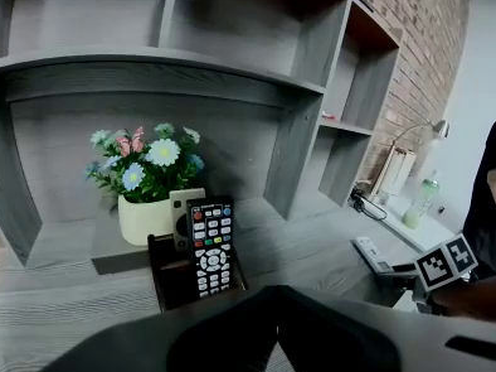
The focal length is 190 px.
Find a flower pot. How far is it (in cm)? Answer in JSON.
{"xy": [141, 220], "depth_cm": 25.7}
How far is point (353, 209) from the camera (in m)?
0.67
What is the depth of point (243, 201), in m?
0.57
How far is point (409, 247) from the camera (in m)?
0.53
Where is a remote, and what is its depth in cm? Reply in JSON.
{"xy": [208, 216], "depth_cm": 18.3}
